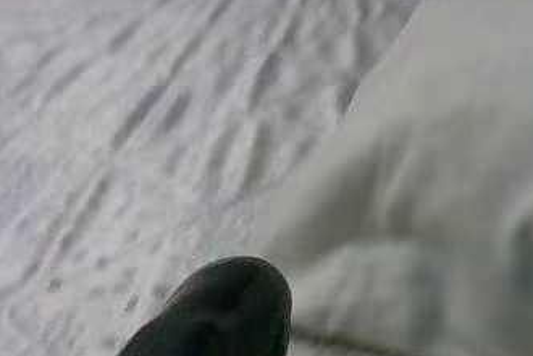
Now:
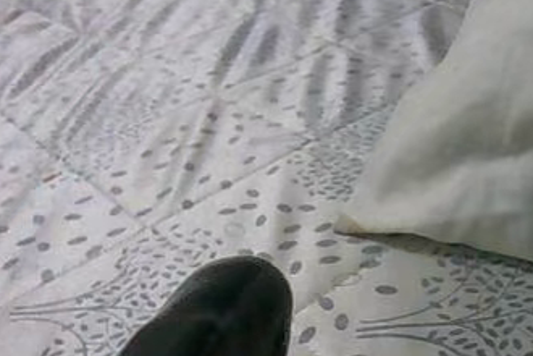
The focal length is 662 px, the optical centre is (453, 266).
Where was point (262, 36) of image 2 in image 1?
[172, 102]
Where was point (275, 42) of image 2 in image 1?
[185, 109]
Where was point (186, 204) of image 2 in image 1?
[54, 283]
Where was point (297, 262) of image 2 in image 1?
hidden
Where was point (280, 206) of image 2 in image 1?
[156, 288]
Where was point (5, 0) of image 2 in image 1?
out of view
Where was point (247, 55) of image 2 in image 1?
[153, 122]
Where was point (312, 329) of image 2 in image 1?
out of view
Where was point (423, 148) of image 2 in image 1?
[301, 234]
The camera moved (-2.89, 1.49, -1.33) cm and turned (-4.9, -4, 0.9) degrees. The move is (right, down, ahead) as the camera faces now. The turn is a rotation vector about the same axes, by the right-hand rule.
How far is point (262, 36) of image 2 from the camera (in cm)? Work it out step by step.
In image 1: (172, 102)
Lens distortion: small
Without the rotation = (172, 102) rotated by (4.9, 4, -0.9) degrees = (216, 50)
Shift in x = 216 - 262 = -46 px
Pixels from centre = 216 - 453 = -237 px
Depth = (focal length * move right - pixels from centre * move ahead) / shift = (662 * (-2.89) - (-237) * (-1.33)) / (-46) = (-1913.18 - 315.21) / (-46) = -2228.39 / (-46) = 48.4 cm
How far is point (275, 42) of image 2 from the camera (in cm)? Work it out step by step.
In image 1: (185, 109)
Lens distortion: small
Without the rotation = (185, 109) rotated by (4.9, 4, -0.9) degrees = (229, 57)
Shift in x = 229 - 275 = -46 px
Pixels from centre = 229 - 453 = -224 px
Depth = (focal length * move right - pixels from centre * move ahead) / shift = (662 * (-2.89) - (-224) * (-1.33)) / (-46) = (-1913.18 - 297.92) / (-46) = -2211.1 / (-46) = 48.1 cm
